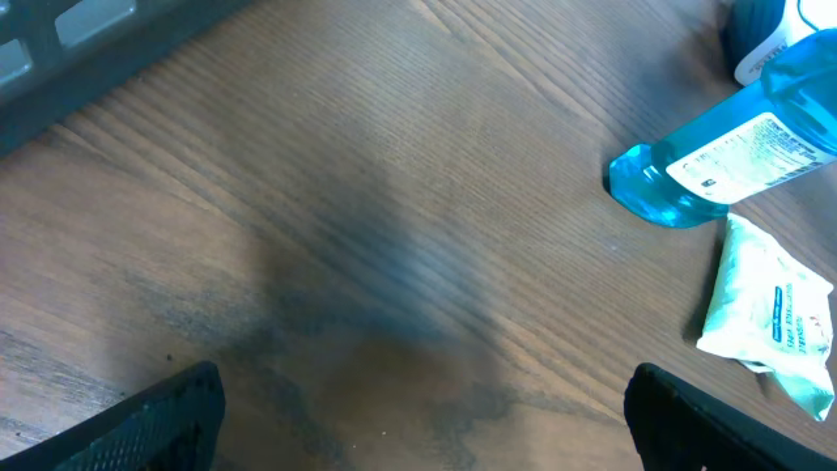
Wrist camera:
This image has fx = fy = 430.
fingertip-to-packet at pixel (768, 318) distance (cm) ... 25.3
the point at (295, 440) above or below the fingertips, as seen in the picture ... below
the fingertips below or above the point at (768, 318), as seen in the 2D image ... below
